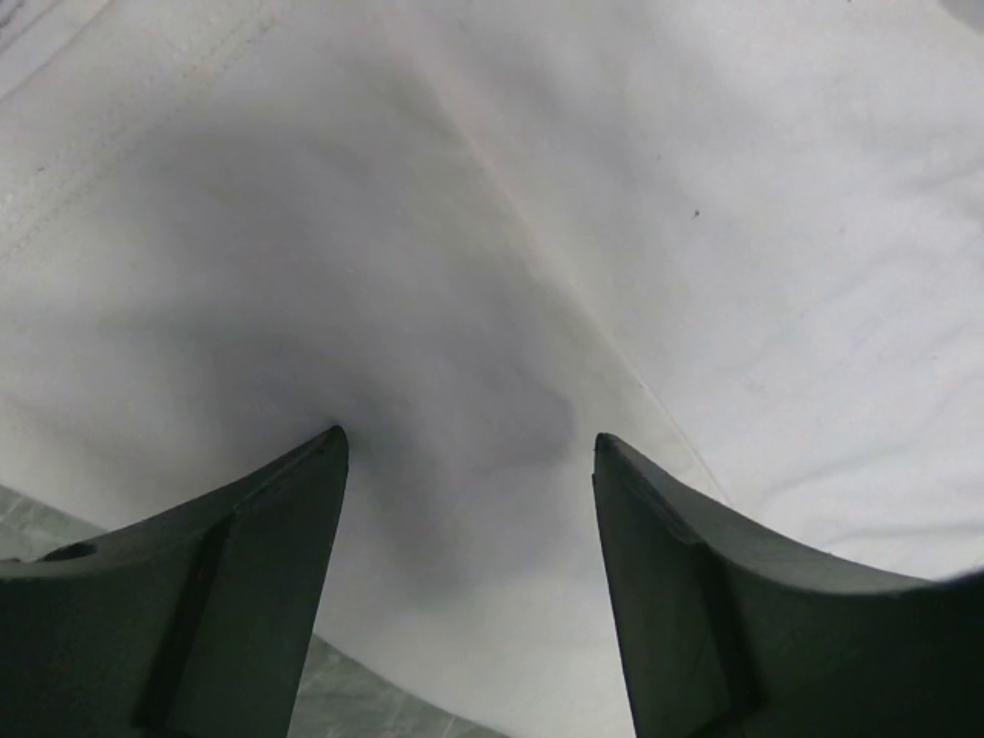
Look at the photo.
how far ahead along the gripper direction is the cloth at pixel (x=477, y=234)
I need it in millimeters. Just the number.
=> 35
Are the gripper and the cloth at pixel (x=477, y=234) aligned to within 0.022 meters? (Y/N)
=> N
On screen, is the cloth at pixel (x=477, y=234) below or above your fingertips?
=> above
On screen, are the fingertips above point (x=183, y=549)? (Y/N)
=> Y
